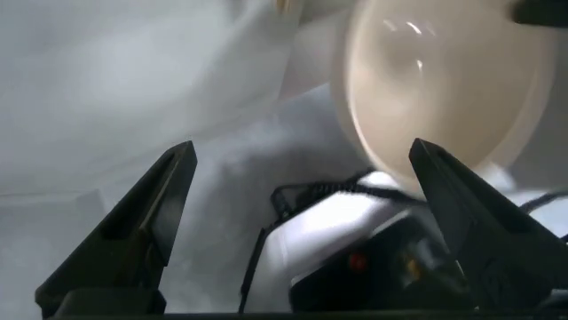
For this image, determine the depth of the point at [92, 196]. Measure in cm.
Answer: Somewhere near 58.5 centimetres.
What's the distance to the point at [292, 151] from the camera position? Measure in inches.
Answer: The point at [292, 151] sits about 28.7 inches away.
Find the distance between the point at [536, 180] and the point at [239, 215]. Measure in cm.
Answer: Estimated: 61.3 centimetres.
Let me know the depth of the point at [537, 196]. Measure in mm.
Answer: Close to 526 millimetres.
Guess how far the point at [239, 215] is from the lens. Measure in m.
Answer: The point at [239, 215] sits about 0.711 metres away.
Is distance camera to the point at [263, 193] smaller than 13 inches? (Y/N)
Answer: N.
